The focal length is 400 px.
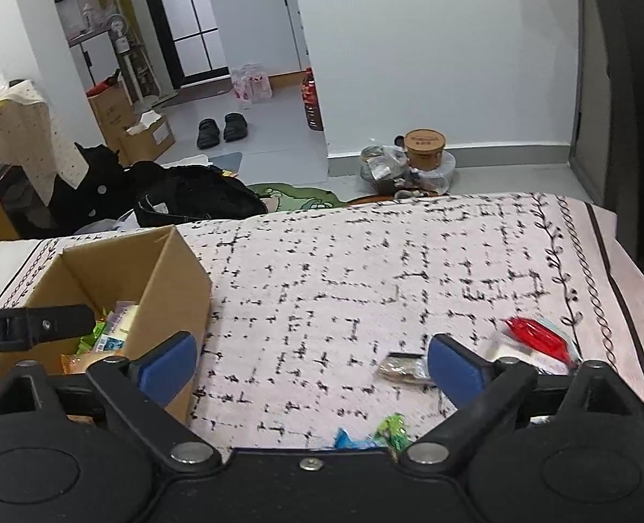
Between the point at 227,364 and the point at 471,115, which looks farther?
the point at 471,115

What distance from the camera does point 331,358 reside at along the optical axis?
1.067 ft

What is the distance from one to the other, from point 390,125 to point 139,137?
4.133 feet

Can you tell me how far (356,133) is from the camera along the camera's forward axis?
1392 mm

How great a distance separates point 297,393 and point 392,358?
7.9 cm

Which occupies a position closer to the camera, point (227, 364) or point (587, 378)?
point (587, 378)

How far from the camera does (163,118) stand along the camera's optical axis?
1931mm

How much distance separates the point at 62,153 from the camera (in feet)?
3.244

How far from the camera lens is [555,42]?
1018mm

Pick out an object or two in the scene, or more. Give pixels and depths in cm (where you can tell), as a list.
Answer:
- small grey-brown sachet (402, 366): 28.6 cm
- green wrapper (392, 427): 26.6 cm
- red shiny wrapped snack (537, 335): 26.2 cm
- blue wrapper (346, 442)
- bedspread (332, 295): 37.5 cm
- cardboard box (170, 284): 31.5 cm

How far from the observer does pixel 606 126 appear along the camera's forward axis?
968 millimetres

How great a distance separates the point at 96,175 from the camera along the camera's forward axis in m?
1.374

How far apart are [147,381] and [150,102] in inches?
129.24

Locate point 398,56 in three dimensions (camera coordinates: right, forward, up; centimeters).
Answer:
(25.3, 117.2, 66.3)

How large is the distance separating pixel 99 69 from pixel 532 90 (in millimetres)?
2682

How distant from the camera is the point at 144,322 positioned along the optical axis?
271mm

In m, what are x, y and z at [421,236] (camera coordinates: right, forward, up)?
(0.102, 0.405, 0.025)

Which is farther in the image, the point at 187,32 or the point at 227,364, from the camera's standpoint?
the point at 187,32
